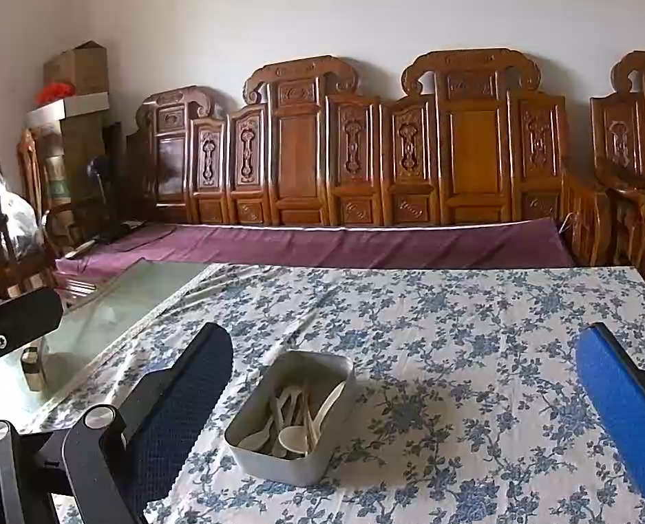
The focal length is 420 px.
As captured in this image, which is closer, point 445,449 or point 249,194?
point 445,449

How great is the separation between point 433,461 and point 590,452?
7.81 inches

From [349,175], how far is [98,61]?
165.0 centimetres

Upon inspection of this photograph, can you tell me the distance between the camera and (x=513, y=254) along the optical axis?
1.187 metres

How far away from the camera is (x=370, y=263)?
4.293 feet

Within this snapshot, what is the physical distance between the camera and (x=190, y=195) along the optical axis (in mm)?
1972

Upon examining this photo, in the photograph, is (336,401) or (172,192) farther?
(172,192)

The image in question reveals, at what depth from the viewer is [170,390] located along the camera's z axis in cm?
9.3

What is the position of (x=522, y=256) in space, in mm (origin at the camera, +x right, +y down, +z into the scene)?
(591, -9, 1167)

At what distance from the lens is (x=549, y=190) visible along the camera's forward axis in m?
1.360

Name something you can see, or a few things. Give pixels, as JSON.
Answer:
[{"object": "box", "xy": [287, 459]}]

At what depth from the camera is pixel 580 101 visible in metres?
1.285

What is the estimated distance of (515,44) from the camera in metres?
1.305

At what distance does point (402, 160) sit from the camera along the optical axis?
1.554m

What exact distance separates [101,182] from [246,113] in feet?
2.613

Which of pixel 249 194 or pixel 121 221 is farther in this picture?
pixel 121 221

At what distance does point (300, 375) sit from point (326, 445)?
0.175 metres

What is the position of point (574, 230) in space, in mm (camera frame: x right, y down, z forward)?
(769, -85, 1138)
